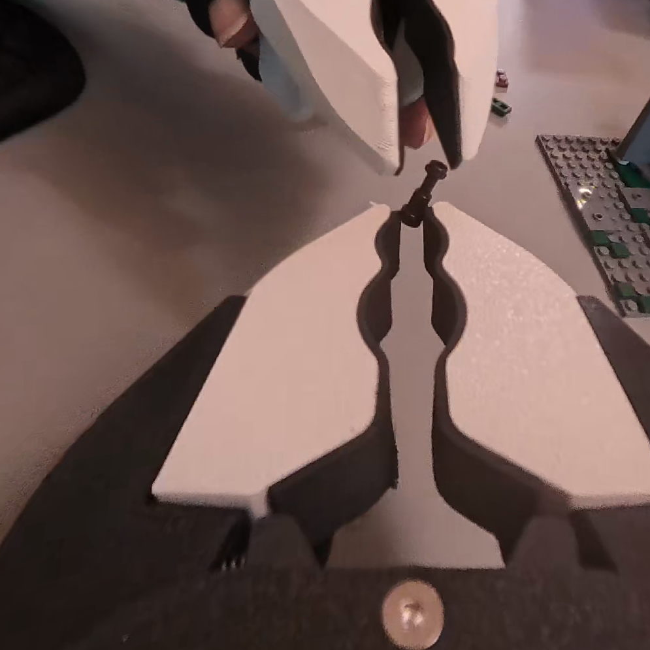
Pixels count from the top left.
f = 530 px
Operator: please estimate depth for pixel (364, 356)
Robot: Around 3.3 inches
Operator: is the camera less than 6 inches away from the counter at (125, 228)
Robot: No
Operator: I want to know how far pixel (443, 91) is from the camera.
Robot: Around 4.9 inches
Operator: Compare the depth of pixel (415, 17) and pixel (248, 535); which is closer to the camera?
Robot: Pixel (248, 535)
Operator: Determine whether pixel (328, 17) is located at a distance greater than 7 inches from the camera.
Robot: No
Operator: Estimate the camera's range to pixel (347, 351).
Robot: Around 3.4 inches
Operator: How much distance separates the camera from pixel (14, 282)?
Robot: Around 8.5 inches
